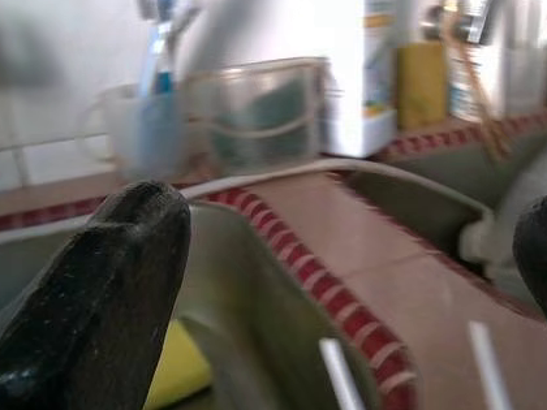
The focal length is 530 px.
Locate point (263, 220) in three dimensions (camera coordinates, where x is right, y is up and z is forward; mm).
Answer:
(-6, -11, 383)

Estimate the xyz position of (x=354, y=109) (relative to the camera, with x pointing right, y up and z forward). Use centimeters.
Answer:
(7.2, 8.4, 45.5)

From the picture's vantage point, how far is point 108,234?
76mm

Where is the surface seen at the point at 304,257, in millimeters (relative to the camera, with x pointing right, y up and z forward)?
(19, -32, 326)

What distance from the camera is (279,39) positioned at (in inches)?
19.72

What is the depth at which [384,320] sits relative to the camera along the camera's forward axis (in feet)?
0.847

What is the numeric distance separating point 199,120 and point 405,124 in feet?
0.780

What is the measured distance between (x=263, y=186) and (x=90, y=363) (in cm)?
36.6

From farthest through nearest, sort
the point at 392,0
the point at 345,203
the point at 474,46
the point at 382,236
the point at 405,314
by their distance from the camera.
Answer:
the point at 474,46 > the point at 392,0 > the point at 345,203 > the point at 382,236 > the point at 405,314

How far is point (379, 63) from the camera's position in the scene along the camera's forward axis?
1.489 ft

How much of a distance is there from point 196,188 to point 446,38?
30.6cm

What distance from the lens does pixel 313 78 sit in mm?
436

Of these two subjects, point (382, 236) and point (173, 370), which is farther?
point (173, 370)

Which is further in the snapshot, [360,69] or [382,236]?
[360,69]

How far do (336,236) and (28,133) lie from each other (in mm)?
288

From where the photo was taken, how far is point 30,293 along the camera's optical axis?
2.64 inches

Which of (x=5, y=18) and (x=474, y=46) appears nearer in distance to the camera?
(x=5, y=18)

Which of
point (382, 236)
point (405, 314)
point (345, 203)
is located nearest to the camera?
point (405, 314)

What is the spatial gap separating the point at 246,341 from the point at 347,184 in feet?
0.517

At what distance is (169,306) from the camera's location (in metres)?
0.097

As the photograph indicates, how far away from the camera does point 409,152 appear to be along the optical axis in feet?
1.658

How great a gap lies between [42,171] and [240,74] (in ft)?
0.663

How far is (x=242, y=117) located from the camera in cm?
40.9
